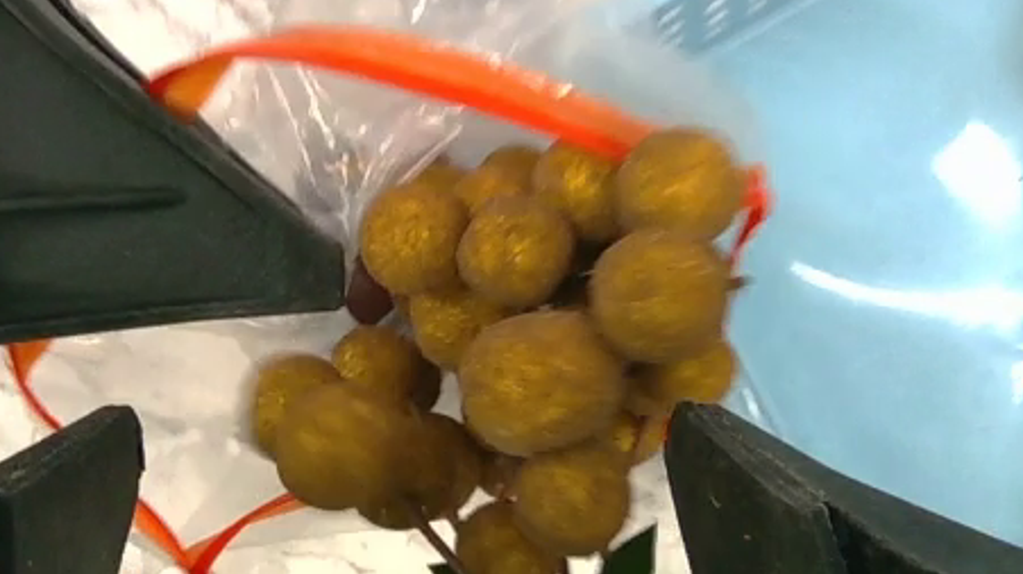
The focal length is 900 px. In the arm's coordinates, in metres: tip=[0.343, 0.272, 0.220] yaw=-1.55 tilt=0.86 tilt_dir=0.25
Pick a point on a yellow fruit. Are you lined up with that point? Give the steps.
Yellow fruit: pixel (543, 386)
Going straight down, the gripper lands at: (449, 393)
Error right in the picture ≈ 0.023 m
Error up in the picture ≈ 0.006 m
Picture right, in the arm's axes = (cos(yaw), sin(yaw)) = (cos(-1.55), sin(-1.55)) = (0.021, -1.000)
Picture up, in the arm's axes = (-sin(yaw), cos(yaw)) = (1.000, 0.021)
Move = error right · picture right + error up · picture up = 0.023 · (0.021, -1.000) + 0.006 · (1.000, 0.021) = (0.006, -0.023) m
Goal = tip + move = (0.343, 0.272) + (0.006, -0.023) = (0.349, 0.249) m
Distance to move = √(0.006² + (-0.023)²) = 0.024 m
Lined up (within 0.02 m)? 0.024 ≥ 0.02, so no
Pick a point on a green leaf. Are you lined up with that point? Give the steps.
Green leaf: pixel (629, 568)
Going straight down, the gripper lands at: (449, 393)
Error right in the picture ≈ 0.036 m
Error up in the picture ≈ -0.034 m
Picture right, in the arm's axes = (cos(yaw), sin(yaw)) = (cos(-1.55), sin(-1.55)) = (0.021, -1.000)
Picture up, in the arm's axes = (-sin(yaw), cos(yaw)) = (1.000, 0.021)
Move = error right · picture right + error up · picture up = 0.036 · (0.021, -1.000) + (-0.034) · (1.000, 0.021) = (-0.033, -0.037) m
Goal = tip + move = (0.343, 0.272) + (-0.033, -0.037) = (0.310, 0.235) m
Distance to move = √((-0.033)² + (-0.037)²) = 0.050 m
Lined up (within 0.02 m)? 0.050 ≥ 0.02, so no
